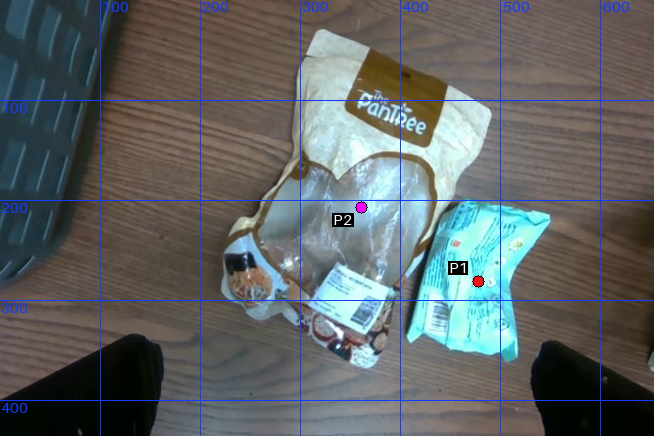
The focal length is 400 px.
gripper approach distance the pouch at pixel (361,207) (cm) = 18.4
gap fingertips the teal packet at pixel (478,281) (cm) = 22.0
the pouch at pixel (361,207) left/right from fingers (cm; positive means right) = +1.3
